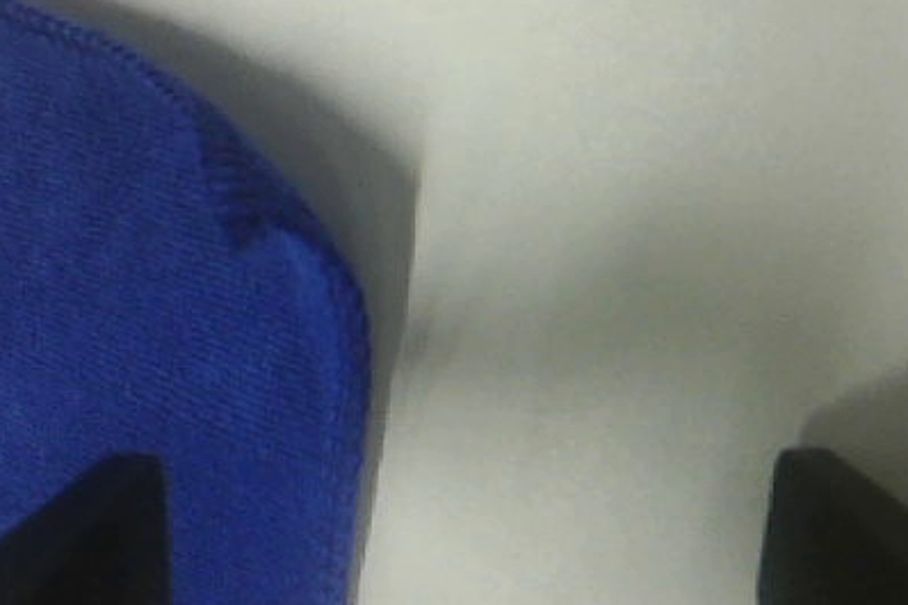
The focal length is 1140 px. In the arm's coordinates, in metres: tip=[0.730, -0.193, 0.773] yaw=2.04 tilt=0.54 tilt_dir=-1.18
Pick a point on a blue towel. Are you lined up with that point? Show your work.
Blue towel: pixel (21, 265)
Going straight down, the gripper lands at: (582, 422)
Error right in the image ≈ -0.090 m
Error up in the image ≈ 0.006 m
Image right, in the arm's axes = (cos(yaw), sin(yaw)) = (cos(2.04), sin(2.04)) = (-0.452, 0.892)
Image up, in the arm's axes = (-sin(yaw), cos(yaw)) = (-0.892, -0.452)
Move = error right × image right + error up × image up = -0.090 × (-0.452, 0.892) + 0.006 × (-0.892, -0.452) = (0.035, -0.083) m
Target = tip + move = (0.730, -0.193) + (0.035, -0.083) = (0.765, -0.276) m
Length of the move = √(0.035² + (-0.083)²) = 0.090 m
Lined up (within 0.02 m)? 0.090 ≥ 0.02, so no
